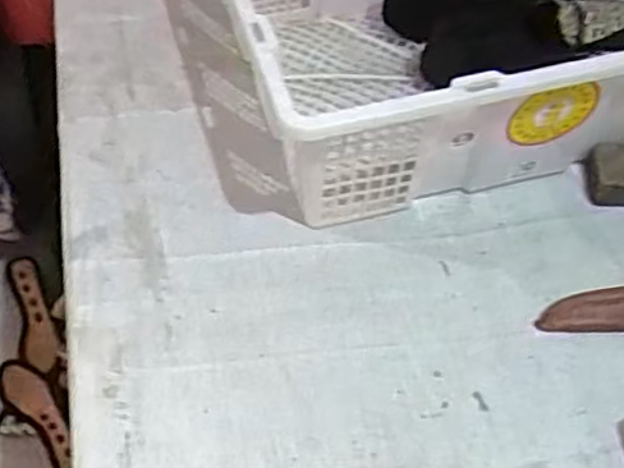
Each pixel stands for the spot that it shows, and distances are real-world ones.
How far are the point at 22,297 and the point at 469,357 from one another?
1.037 m

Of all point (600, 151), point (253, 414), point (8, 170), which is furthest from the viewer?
point (8, 170)

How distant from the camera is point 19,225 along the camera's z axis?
1428mm

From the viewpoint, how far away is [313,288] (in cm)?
69.2

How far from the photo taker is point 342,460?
603 millimetres

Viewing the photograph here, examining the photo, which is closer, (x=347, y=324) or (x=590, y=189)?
(x=347, y=324)

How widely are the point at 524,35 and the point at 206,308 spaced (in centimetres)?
40.0

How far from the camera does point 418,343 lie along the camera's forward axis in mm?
661

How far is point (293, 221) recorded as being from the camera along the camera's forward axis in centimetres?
73.3

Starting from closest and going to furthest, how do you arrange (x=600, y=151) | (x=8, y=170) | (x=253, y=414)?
(x=253, y=414)
(x=600, y=151)
(x=8, y=170)

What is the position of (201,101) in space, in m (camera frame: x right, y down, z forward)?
(-0.113, -0.136, 0.833)

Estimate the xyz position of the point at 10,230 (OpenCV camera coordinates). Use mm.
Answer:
(-517, -5, 1395)

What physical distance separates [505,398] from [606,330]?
0.107 meters

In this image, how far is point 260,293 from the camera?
2.254ft

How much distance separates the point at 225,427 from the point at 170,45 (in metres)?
0.436

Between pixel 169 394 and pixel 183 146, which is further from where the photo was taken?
pixel 183 146

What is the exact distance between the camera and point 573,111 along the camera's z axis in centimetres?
68.2

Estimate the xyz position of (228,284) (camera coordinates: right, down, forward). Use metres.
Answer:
(-0.071, 0.043, 0.688)

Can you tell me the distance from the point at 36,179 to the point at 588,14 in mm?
932

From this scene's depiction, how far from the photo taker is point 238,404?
2.066 ft

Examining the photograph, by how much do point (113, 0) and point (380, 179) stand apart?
0.414 m

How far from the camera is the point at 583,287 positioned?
69.7 cm

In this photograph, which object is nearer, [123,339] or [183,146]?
[123,339]
